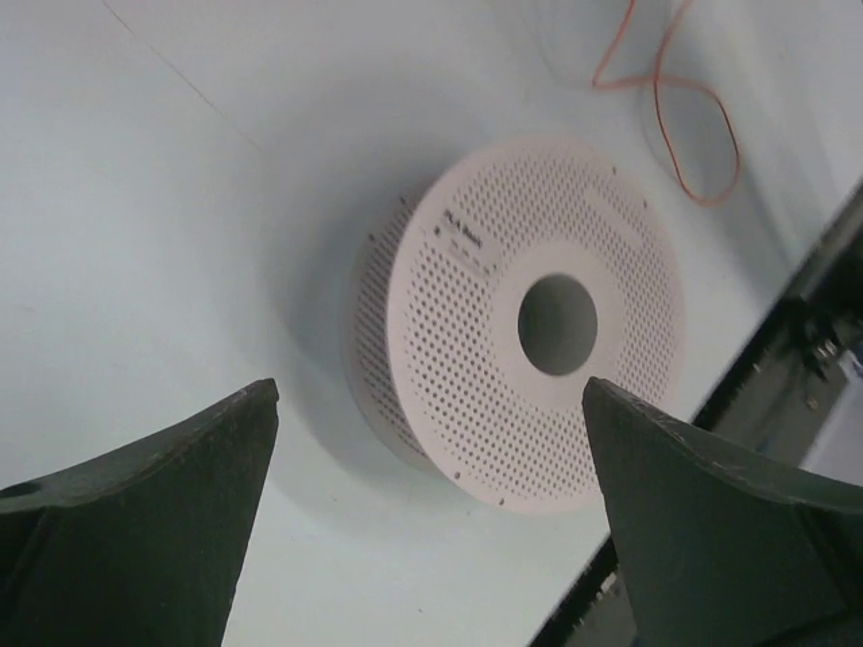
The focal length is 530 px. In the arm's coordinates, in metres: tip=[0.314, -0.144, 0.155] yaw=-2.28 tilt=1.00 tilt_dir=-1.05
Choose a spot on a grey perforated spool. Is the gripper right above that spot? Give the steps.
Grey perforated spool: pixel (468, 391)
Where the gripper would land: (305, 371)
Error right in the image ≈ 0.062 m
Error up in the image ≈ -0.009 m
Image right, in the arm's axes = (cos(yaw), sin(yaw)) = (cos(-2.28), sin(-2.28)) = (-0.651, -0.759)
Image up, in the arm's axes = (-sin(yaw), cos(yaw)) = (0.759, -0.651)
Move = error right × image right + error up × image up = 0.062 × (-0.651, -0.759) + (-0.009) × (0.759, -0.651) = (-0.047, -0.041) m
Goal = tip + move = (0.314, -0.144) + (-0.047, -0.041) = (0.267, -0.185) m
Length of the move = √((-0.047)² + (-0.041)²) = 0.062 m
Lined up (within 0.02 m)? 0.062 ≥ 0.02, so no
